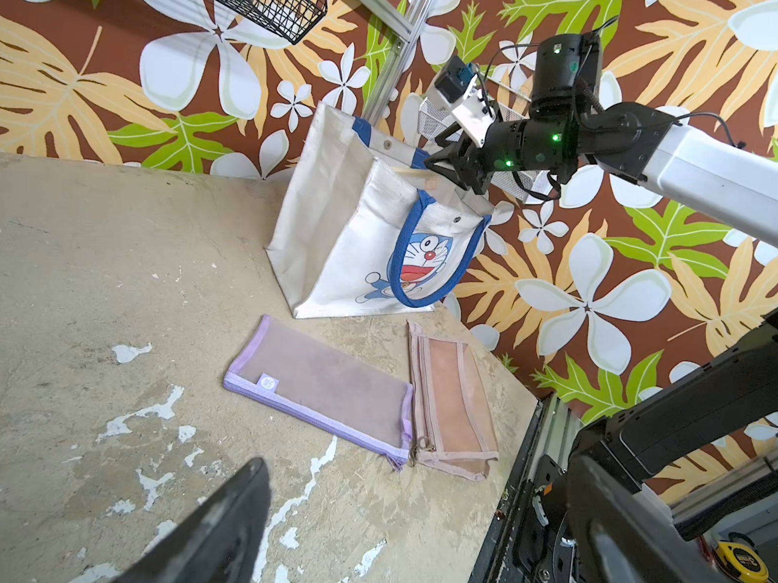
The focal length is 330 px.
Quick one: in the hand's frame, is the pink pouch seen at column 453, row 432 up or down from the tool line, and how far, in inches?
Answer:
Down 10.8in.
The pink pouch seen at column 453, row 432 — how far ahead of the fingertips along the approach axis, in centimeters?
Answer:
25.5cm.
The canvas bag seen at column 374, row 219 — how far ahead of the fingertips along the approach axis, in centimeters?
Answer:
35.9cm.
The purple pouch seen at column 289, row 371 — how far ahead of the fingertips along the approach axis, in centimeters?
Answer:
25.4cm.
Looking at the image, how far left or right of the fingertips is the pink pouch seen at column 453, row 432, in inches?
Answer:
Right 1.8in.
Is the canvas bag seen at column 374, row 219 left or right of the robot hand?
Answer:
Left.
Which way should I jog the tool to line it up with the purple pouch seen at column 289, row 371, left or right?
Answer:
Left.
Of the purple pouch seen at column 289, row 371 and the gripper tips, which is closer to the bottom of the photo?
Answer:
The gripper tips.
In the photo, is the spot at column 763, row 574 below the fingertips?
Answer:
Yes.
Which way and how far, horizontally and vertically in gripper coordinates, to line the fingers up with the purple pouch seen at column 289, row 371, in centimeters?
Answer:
Left 15.8cm / down 17.5cm.
